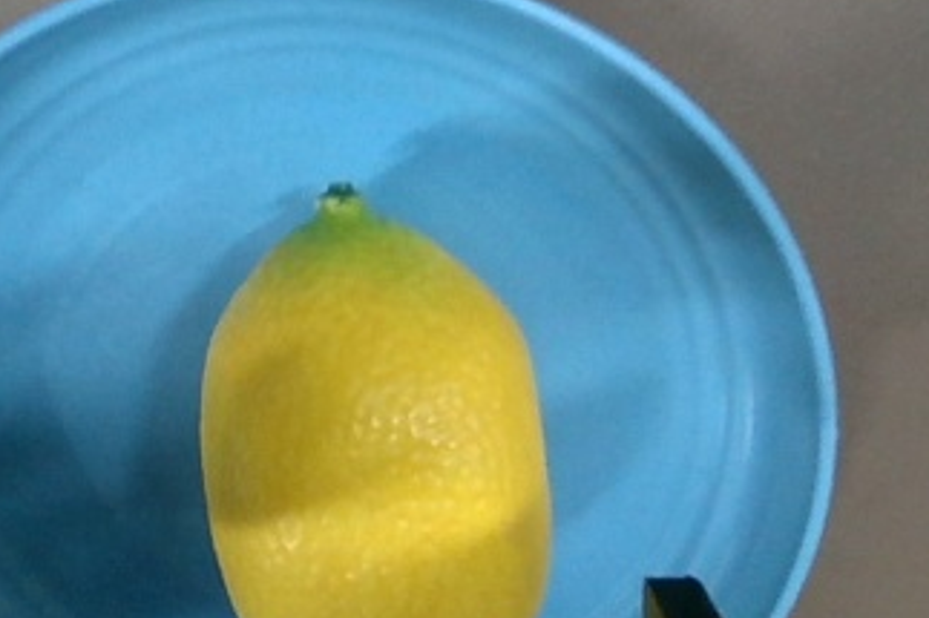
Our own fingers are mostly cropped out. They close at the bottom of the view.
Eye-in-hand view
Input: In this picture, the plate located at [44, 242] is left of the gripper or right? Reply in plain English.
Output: From the hand's current position, the plate located at [44, 242] is to the left.
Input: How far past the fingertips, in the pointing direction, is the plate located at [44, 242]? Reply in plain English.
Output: The along-axis distance from the fingertips to the plate located at [44, 242] works out to 5.3 cm.
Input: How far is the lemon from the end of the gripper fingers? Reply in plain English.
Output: The lemon lies roughly 3.0 cm from the fingertips.
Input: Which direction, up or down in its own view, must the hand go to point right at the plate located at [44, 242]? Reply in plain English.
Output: As shown by the wrist cam, the gripper reaches the plate located at [44, 242] in aim by moving up.
